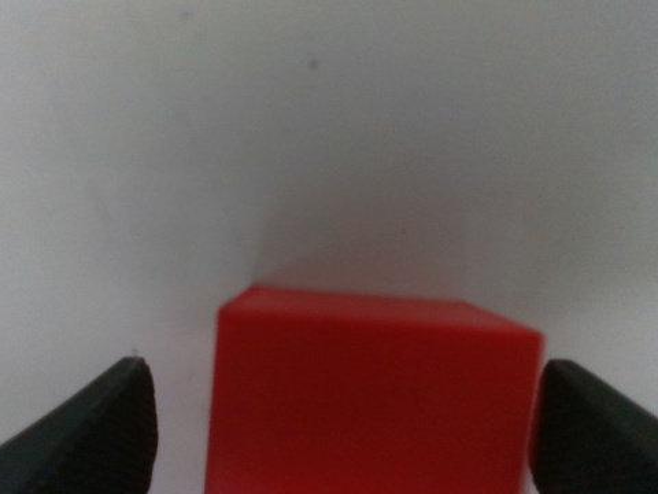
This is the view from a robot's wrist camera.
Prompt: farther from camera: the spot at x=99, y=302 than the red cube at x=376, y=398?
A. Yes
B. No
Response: A

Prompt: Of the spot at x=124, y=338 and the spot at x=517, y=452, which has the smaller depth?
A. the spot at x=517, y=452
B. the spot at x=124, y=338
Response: A

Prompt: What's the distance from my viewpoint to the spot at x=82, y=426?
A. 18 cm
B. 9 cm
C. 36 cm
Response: B

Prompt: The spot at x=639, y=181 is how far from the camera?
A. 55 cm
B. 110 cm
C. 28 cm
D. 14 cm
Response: D

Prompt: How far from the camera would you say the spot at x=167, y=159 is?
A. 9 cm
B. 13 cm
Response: B

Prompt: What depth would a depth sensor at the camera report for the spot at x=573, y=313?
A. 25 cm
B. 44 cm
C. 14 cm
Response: C

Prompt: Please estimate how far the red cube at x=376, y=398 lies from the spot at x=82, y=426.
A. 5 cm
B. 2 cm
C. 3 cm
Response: A

